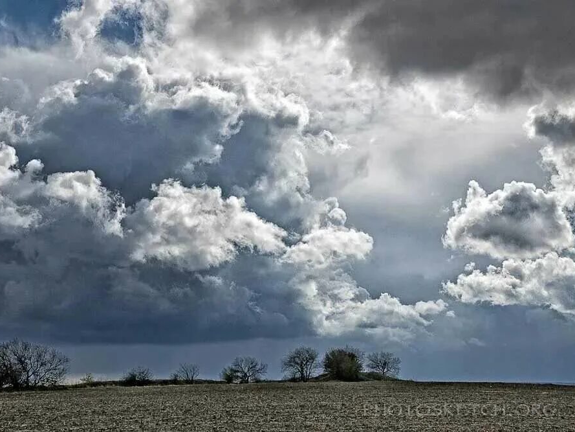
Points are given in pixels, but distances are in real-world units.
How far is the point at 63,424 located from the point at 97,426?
401 centimetres

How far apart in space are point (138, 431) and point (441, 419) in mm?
27948

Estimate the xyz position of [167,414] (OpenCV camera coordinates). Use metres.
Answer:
(-12.21, 20.11, 68.90)

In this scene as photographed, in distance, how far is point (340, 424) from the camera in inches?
2384

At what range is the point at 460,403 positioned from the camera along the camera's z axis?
77745mm

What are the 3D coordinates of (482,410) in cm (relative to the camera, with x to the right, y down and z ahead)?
(2010, 2014, 7075)

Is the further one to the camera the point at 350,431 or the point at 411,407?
the point at 411,407

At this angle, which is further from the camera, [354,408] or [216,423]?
[354,408]

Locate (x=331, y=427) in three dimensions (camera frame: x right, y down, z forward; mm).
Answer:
(3794, 18234, 58917)

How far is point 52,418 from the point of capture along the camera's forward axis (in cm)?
6695

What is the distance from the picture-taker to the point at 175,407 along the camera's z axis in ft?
247

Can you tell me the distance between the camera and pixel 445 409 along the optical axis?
72565mm

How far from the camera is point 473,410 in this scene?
7061cm

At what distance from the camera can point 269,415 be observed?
67158mm

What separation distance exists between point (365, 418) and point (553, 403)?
28.2 m

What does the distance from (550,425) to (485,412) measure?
9063 mm

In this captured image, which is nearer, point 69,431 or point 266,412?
point 69,431

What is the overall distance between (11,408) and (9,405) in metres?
4.33

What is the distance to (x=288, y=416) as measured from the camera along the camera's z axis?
2623 inches

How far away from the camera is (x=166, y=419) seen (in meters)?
64.9

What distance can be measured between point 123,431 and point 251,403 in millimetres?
23587
